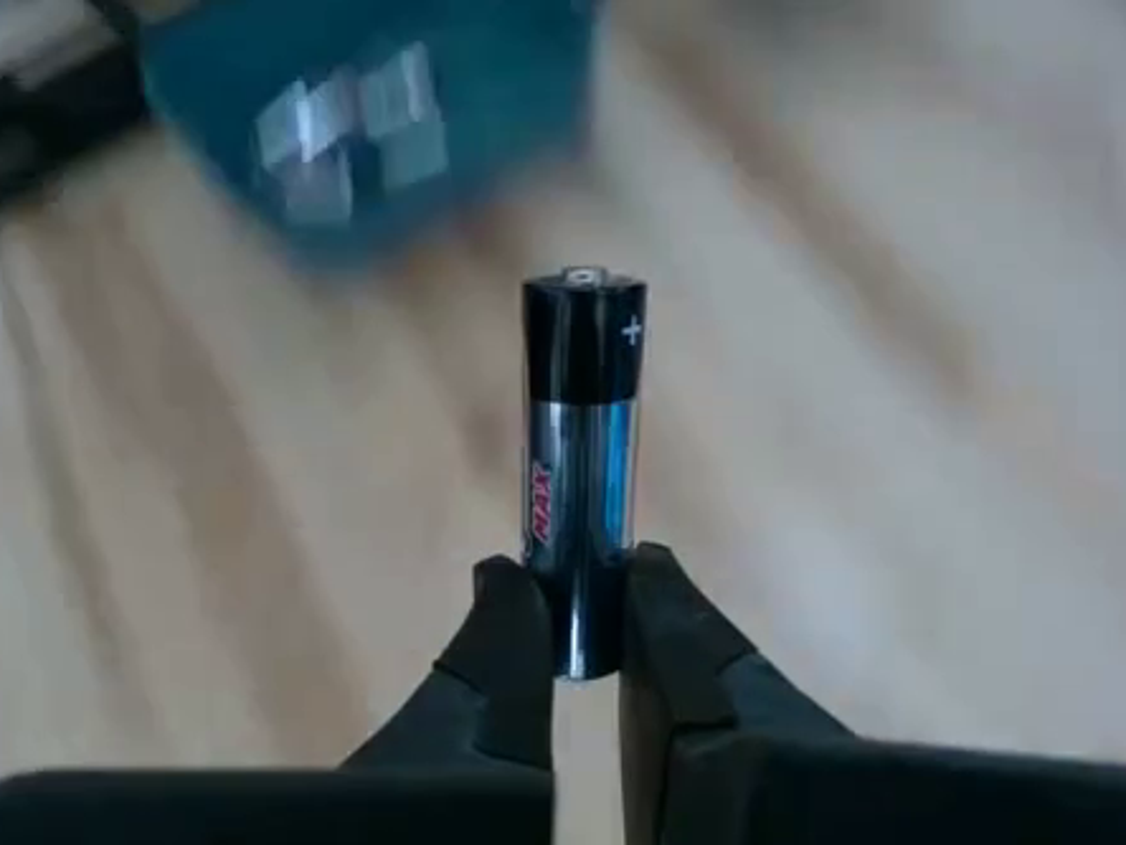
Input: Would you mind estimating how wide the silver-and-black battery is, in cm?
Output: Approximately 1.3 centimetres
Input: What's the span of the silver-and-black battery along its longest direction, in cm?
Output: Approximately 4.5 centimetres
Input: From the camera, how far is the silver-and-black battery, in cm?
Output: Approximately 9.3 centimetres
